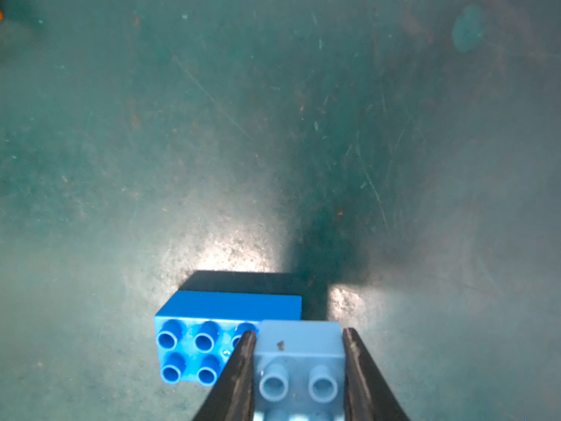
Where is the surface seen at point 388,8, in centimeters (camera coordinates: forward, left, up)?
(9.5, -4.2, 7.4)

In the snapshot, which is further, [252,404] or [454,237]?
[454,237]

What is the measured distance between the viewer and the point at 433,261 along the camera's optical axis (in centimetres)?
11.6

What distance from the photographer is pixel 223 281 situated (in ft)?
0.423

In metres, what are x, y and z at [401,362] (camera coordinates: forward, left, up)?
(0.130, -0.064, -0.074)

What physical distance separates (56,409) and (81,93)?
177 millimetres

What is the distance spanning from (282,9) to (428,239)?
0.112m

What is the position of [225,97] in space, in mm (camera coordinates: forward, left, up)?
(108, 24, 46)

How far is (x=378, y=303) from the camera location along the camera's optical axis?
0.123 meters

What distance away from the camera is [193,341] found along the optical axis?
11.0 cm

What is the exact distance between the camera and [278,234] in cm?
12.0

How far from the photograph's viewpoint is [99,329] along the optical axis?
0.471ft

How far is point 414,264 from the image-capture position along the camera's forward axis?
0.117m

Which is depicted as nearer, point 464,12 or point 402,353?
point 464,12

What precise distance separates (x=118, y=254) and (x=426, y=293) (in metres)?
0.156

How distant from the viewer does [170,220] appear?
4.89 inches

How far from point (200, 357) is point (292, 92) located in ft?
0.374

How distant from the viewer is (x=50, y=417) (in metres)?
0.163

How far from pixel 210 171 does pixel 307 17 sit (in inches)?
2.85

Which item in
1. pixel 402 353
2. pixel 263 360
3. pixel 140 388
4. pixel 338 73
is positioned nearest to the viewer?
pixel 263 360

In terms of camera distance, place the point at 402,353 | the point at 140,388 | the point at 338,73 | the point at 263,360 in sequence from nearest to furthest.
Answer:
the point at 263,360, the point at 338,73, the point at 402,353, the point at 140,388

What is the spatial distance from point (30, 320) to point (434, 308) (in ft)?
0.717

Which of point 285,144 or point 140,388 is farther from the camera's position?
point 140,388
